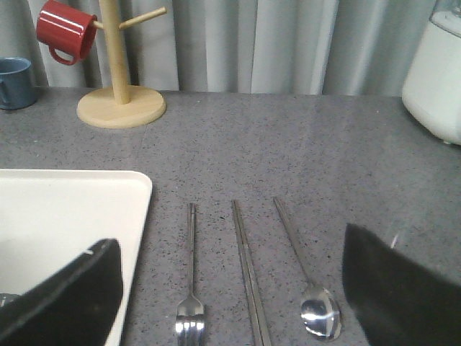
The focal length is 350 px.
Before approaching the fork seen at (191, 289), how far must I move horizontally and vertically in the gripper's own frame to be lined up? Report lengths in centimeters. It's 3.9cm to the left and 15.7cm down in the gripper's frame.
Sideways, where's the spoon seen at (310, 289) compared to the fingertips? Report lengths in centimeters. 7.4cm to the right, approximately.
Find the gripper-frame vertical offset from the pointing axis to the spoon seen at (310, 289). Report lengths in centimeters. The gripper should go 16.2cm down.
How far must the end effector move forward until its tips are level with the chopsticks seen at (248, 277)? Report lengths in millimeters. Roughly 192mm ahead of the tips.
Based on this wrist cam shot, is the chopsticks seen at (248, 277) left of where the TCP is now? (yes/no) No.
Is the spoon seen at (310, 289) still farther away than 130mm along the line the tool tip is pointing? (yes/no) Yes.
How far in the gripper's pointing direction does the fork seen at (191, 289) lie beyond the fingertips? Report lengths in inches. 6.9in forward.
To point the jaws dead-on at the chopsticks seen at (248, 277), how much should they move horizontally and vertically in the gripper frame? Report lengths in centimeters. Shift 1.6cm to the right and 15.6cm down.
